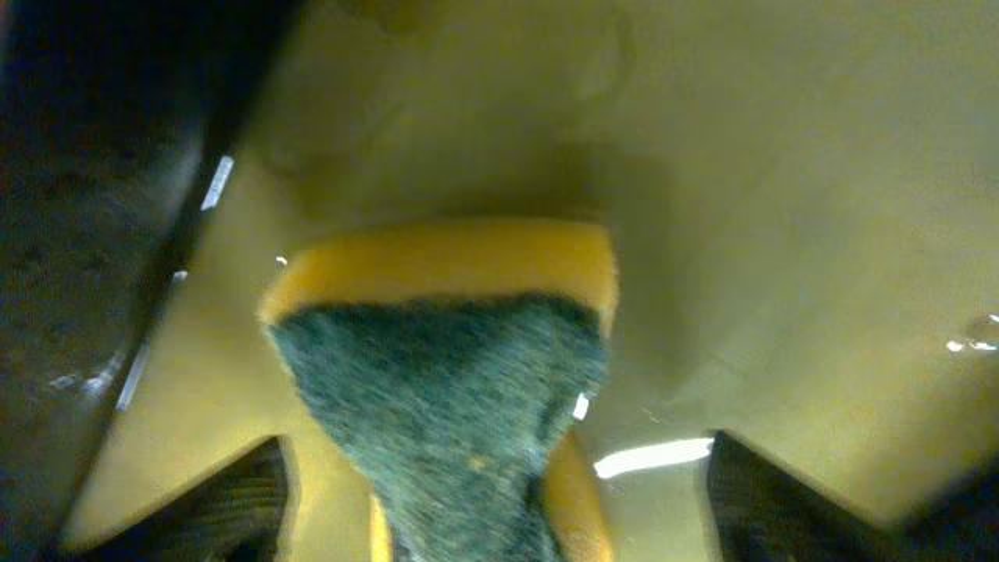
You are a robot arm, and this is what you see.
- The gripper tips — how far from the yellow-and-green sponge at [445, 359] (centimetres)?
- Roughly 2.9 cm
